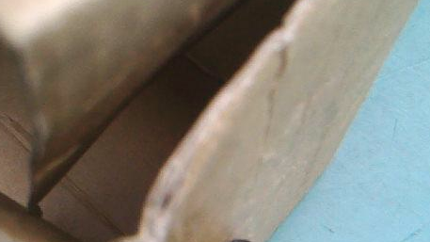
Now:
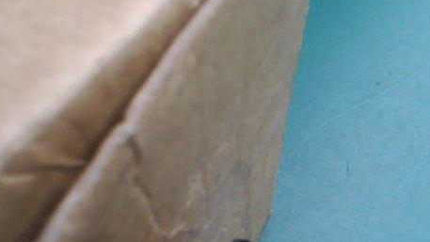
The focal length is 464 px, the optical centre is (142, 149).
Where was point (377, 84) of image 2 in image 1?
out of view
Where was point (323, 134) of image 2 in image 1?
[374, 90]
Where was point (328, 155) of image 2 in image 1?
[377, 112]
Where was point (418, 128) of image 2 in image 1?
out of view
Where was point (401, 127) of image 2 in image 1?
out of view
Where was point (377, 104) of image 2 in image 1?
out of view
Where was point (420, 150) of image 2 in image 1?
out of view
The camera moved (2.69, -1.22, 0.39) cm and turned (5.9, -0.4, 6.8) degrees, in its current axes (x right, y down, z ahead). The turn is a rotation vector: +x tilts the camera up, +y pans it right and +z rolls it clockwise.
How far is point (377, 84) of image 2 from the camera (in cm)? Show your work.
Match in image 1: out of view, so can't triangulate
Estimated depth ~ 25.4 cm
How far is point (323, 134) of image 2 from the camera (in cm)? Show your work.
Match in image 1: (374, 90)
Lens distortion: small
Without the rotation = (374, 90) rotated by (-5.9, 0.4, -6.8) degrees = (370, 111)
Parallax in x = 370 - 323 = 47 px
Pixels from centre = 370 - 142 = 228 px
Depth = (focal length * move right - pixels from centre * move ahead) / parallax = (464 * 2.69 - 228 * 0.39) / 47 = (1248.16 - 88.92) / 47 = 1159.24 / 47 = 24.7 cm
